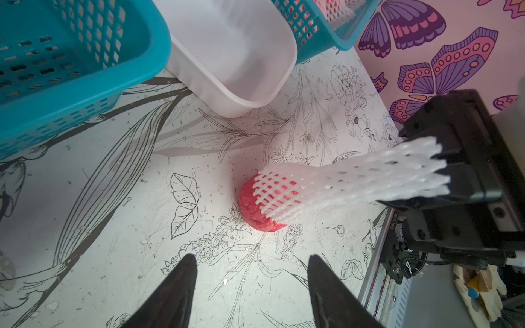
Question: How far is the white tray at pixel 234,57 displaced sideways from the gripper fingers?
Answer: Left: 1.2 inches.

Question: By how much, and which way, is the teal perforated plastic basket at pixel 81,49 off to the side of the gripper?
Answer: Left: 6.7 inches.

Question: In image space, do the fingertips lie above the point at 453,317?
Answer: Yes.

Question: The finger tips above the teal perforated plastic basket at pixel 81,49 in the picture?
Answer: No.

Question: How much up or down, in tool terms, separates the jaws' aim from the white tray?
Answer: Up: 3.7 inches.

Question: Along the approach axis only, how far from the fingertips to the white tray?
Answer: Around 10.3 inches.

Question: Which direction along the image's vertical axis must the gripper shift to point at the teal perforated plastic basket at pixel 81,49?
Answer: Up.

